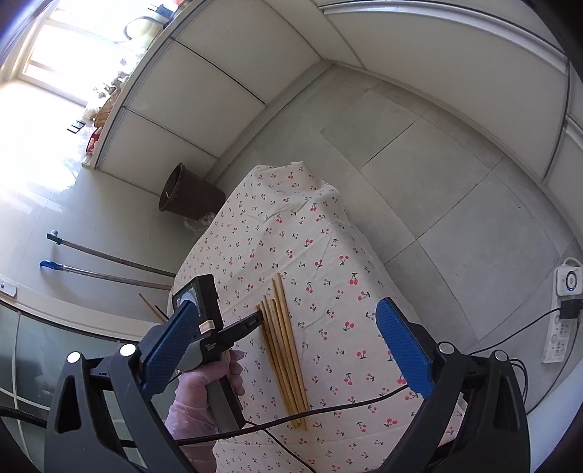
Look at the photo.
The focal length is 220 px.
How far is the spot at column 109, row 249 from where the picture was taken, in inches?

~29.5 inches

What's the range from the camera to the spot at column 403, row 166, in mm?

~567 millimetres

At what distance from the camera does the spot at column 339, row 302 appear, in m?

~0.307 metres

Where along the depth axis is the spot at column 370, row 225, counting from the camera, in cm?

~59.4 centimetres

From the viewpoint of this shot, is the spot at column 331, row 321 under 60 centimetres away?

yep

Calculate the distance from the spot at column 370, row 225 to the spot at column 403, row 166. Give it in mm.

~205 millimetres

